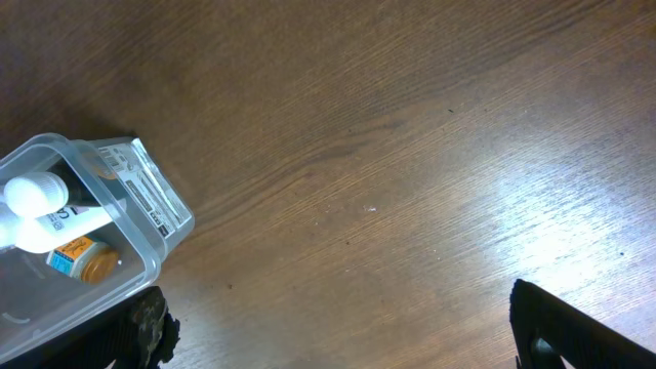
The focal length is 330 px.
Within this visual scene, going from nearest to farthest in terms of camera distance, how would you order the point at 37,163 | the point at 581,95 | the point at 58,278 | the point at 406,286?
1. the point at 37,163
2. the point at 581,95
3. the point at 406,286
4. the point at 58,278

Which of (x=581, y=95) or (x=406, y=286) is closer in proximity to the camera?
(x=581, y=95)

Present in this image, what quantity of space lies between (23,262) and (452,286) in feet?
1.573

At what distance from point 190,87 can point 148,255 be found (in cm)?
15.8

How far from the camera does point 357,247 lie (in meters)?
0.342

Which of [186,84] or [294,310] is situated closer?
[186,84]

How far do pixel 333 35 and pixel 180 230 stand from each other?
227 millimetres

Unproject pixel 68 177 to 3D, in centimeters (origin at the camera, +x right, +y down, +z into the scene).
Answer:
(-18.9, -0.4, 24.2)

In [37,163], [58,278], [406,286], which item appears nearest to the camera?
[37,163]

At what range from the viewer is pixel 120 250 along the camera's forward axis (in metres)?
0.361

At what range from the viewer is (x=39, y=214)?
228 mm

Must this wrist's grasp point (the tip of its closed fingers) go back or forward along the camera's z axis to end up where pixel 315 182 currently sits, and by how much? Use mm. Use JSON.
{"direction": "forward", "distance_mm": 233}

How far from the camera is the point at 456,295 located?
34.8cm

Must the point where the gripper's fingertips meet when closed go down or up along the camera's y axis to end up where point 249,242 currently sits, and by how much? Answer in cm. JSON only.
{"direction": "down", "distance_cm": 2.7}

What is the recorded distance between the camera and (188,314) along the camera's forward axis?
1.249 feet

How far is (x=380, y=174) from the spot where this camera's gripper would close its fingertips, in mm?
236

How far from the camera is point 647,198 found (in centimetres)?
30.6

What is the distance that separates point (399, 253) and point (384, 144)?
0.114m

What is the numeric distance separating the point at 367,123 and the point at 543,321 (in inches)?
9.88

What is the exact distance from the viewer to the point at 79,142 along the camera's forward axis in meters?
0.246

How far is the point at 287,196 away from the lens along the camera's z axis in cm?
33.4

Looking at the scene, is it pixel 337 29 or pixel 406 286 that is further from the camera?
pixel 406 286

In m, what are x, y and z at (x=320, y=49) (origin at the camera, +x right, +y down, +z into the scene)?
(-0.004, -0.119, 0.295)

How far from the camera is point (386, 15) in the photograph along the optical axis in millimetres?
284

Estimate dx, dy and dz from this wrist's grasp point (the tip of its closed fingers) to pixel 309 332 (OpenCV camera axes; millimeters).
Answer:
(-18, 134, 280)

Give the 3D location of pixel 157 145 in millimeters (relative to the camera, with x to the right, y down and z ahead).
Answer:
(-167, -38, 330)

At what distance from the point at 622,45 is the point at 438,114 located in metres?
0.157
